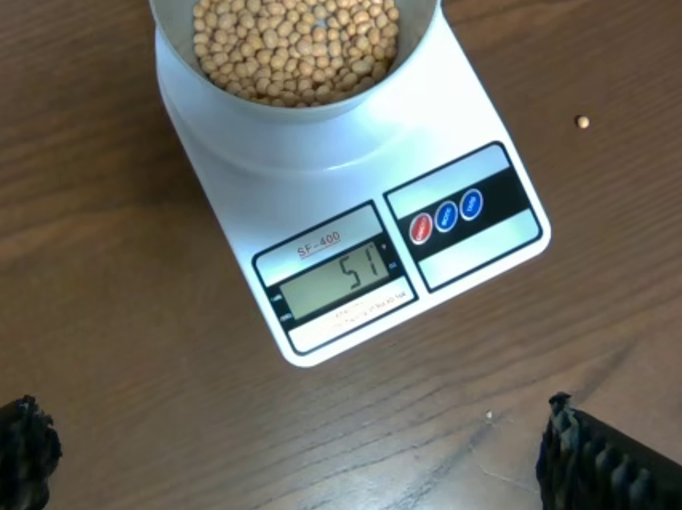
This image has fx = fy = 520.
By how much, and which way, is the grey display at (x=336, y=270) off to the side of the gripper? -> The off-center distance of the grey display at (x=336, y=270) from the gripper centerline is 17 millimeters to the right.
By how much, and which way, is the scale at (x=264, y=191) off to the side of the gripper? -> The off-center distance of the scale at (x=264, y=191) from the gripper centerline is 19 millimeters to the left.
